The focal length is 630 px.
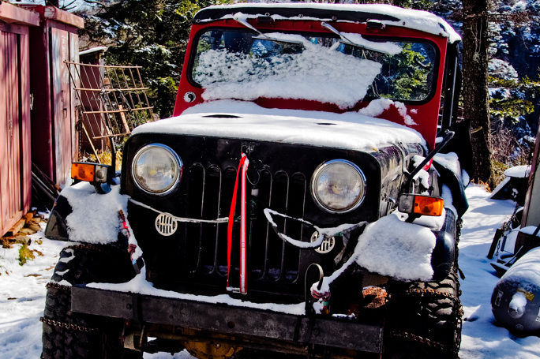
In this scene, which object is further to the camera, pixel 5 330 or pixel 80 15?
pixel 80 15

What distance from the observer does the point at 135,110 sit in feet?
41.8

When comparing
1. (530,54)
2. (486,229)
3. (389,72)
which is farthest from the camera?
(530,54)

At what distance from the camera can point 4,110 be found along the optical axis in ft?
21.5

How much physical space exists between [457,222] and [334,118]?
1.46 metres

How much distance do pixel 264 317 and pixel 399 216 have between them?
783 mm

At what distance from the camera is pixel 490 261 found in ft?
22.4

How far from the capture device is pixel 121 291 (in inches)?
112

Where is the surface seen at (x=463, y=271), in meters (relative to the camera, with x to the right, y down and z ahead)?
(1.99, 0.94, 6.49)

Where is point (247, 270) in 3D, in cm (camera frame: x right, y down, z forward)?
(-11, 43, 291)

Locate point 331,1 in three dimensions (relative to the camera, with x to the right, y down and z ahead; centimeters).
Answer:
(104, -302, 1084)

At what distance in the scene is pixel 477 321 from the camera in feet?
16.8

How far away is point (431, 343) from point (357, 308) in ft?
1.23

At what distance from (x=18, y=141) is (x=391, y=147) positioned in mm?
5167

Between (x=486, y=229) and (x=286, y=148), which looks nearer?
(x=286, y=148)

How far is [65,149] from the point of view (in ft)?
28.3

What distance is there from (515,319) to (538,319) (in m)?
0.16

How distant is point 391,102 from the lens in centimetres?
414

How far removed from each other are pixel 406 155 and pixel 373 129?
0.75ft

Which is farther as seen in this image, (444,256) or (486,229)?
(486,229)

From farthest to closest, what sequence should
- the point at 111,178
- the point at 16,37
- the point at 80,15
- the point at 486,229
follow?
the point at 80,15, the point at 486,229, the point at 16,37, the point at 111,178

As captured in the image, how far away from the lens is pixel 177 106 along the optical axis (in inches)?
173

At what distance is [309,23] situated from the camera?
14.0 feet
